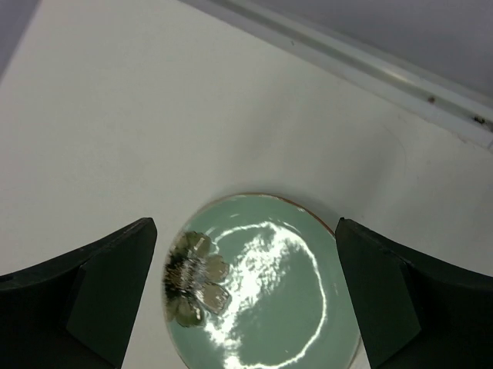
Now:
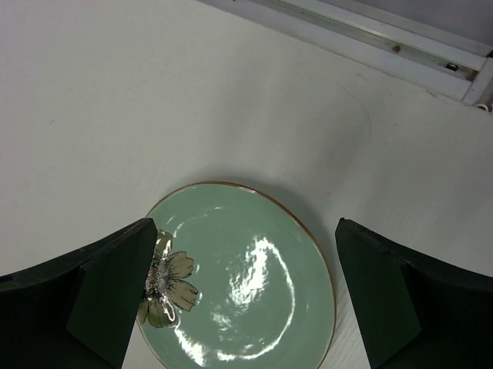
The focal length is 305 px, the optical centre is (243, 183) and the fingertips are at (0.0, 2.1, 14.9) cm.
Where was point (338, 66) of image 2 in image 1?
[380, 107]
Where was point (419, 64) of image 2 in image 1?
[451, 114]
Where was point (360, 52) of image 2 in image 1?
[400, 98]
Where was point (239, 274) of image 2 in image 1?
[271, 280]
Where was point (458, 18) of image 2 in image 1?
[486, 82]
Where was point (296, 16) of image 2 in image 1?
[345, 62]
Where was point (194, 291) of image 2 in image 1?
[225, 294]
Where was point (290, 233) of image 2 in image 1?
[325, 245]
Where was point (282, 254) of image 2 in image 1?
[316, 263]
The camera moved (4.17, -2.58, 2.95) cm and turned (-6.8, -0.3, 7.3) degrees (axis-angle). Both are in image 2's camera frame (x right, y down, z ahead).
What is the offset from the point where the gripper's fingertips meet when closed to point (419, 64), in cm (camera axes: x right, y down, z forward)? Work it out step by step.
Match in image 1: (451, 114)
Lens distortion: small
With the camera's turn undone = (451, 114) rotated by (6.8, 0.3, -7.3) degrees = (449, 47)
Disparity in x = 449 − 419 = 30 px
Pixels from centre = 449 − 243 = 206 px
Depth = (focal length × move right − pixels from centre × move ahead) ÷ disparity = (305 × 4.17 − 206 × 2.95) ÷ 30 = (1271.85 − 607.7) ÷ 30 = 664.15 ÷ 30 = 22.1 cm
Right of the camera ≈ 12.9 cm
Down from the camera ≈ -8.8 cm
Offset = (right, down, depth) − fingertips = (12.9, -8.8, 22.1) − (0.0, 2.1, 14.9) = (12.9, -10.9, 7.2) cm
Would closing now pinch that exact spot? no
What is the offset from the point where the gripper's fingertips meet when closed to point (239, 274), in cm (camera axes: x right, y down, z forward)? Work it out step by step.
Match in image 1: (271, 280)
Lens distortion: small
With the camera's turn undone = (271, 280) rotated by (6.8, 0.3, -7.3) degrees = (281, 237)
Disparity in x = 281 − 239 = 42 px
Pixels from centre = 281 − 243 = 38 px
Depth = (focal length × move right − pixels from centre × move ahead) ÷ disparity = (305 × 4.17 − 38 × 2.95) ÷ 42 = (1271.85 − 112.1) ÷ 42 = 1159.75 ÷ 42 = 27.6 cm
Right of the camera = (x − centre x) × depth ÷ focal length = (239 − 243) × 27.6 ÷ 305 = -0.4 cm
Down from the camera = (y − centre y) × depth ÷ focal length = (274 − 183) × 27.6 ÷ 305 = 8.2 cm
Offset = (right, down, depth) − fingertips = (-0.4, 8.2, 27.6) − (0.0, 2.1, 14.9) = (-0.4, 6.1, 12.7) cm
Would closing now pinch that exact spot? no
